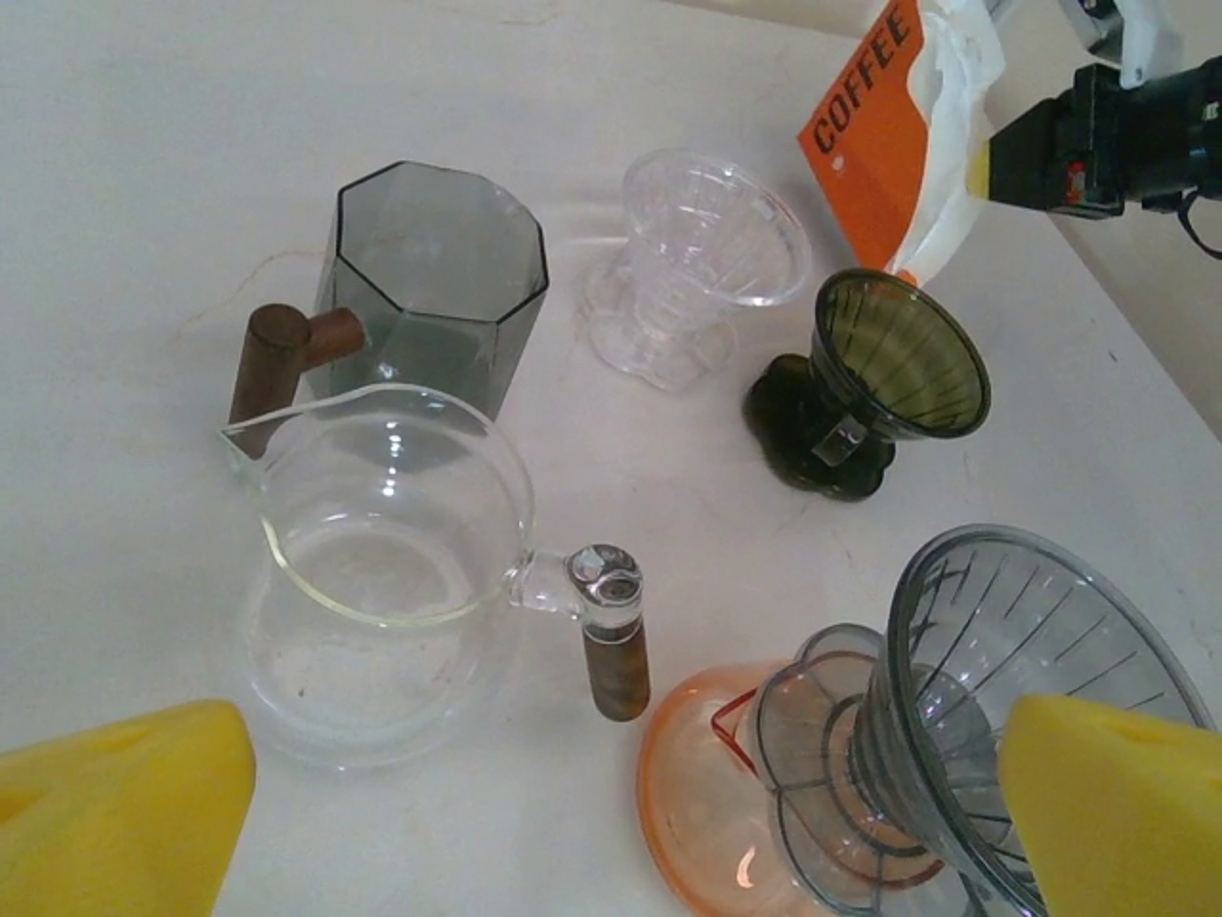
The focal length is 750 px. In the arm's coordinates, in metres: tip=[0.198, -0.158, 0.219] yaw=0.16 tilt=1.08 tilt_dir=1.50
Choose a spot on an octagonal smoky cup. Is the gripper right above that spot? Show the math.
Octagonal smoky cup: at (440, 281)
Spot straight below the gripper: (393, 872)
Gap right in the picture ≈ -0.023 m, after correcting for the viewing angle (in raw pixels, the point is right of the landing spot)
Gap up in the picture ≈ 0.181 m
Picture right, in the arm's axes = (cos(yaw), sin(yaw)) = (cos(0.16), sin(0.16)) = (0.987, 0.159)
Picture up, in the arm's axes = (-sin(yaw), cos(yaw)) = (-0.159, 0.987)
Move = gap right · picture right + gap up · picture up = -0.023 · (0.987, 0.159) + 0.181 · (-0.159, 0.987) = (-0.051, 0.175) m
Goal = tip + move = (0.198, -0.158) + (-0.051, 0.175) = (0.147, 0.017) m
Distance to move = √((-0.051)² + 0.175²) = 0.182 m
Lined up (within 0.02 m)? 0.182 ≥ 0.02, so no
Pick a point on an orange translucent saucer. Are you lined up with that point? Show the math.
Orange translucent saucer: at (709, 812)
Spot straight below the gripper: (393, 872)
Gap right in the picture ≈ 0.122 m
Gap up in the picture ≈ 0.024 m
Picture right, in the arm's axes = (cos(yaw), sin(yaw)) = (cos(0.16), sin(0.16)) = (0.987, 0.159)
Picture up, in the arm's axes = (-sin(yaw), cos(yaw)) = (-0.159, 0.987)
Move = gap right · picture right + gap up · picture up = 0.122 · (0.987, 0.159) + 0.024 · (-0.159, 0.987) = (0.117, 0.043) m
Goal = tip + move = (0.198, -0.158) + (0.117, 0.043) = (0.315, -0.115) m
Distance to move = √(0.117² + 0.043²) = 0.125 m
Lined up (within 0.02 m)? 0.125 ≥ 0.02, so no
